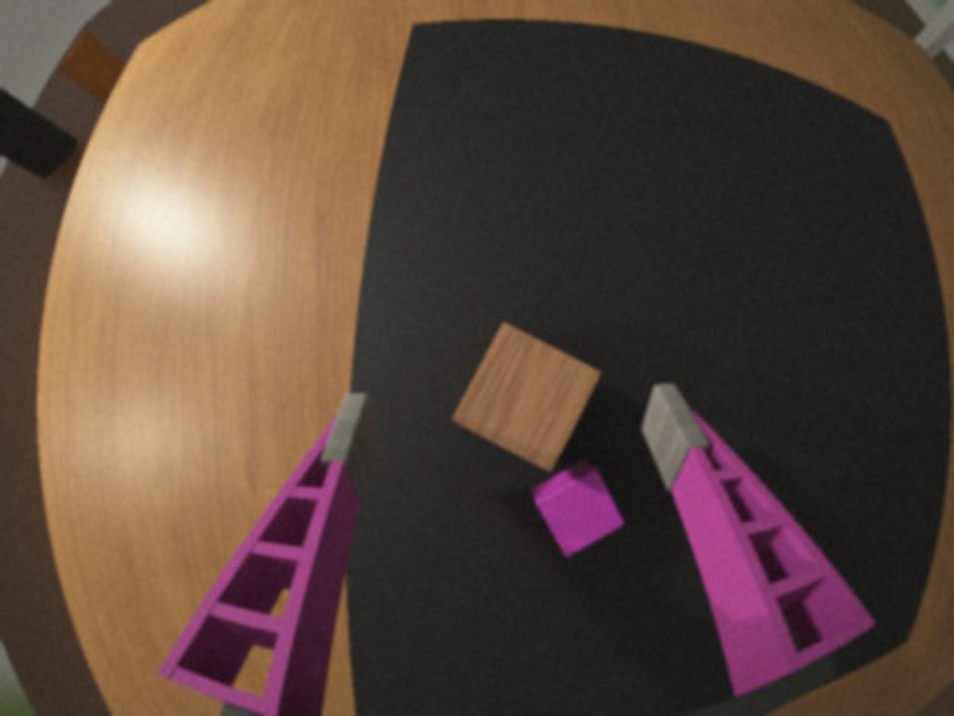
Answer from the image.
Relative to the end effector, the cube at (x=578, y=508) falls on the right.
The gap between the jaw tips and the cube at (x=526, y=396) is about 0.8 centimeters.
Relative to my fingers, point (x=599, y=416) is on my right.
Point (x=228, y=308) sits 14.7 centimeters from the gripper's fingertips.
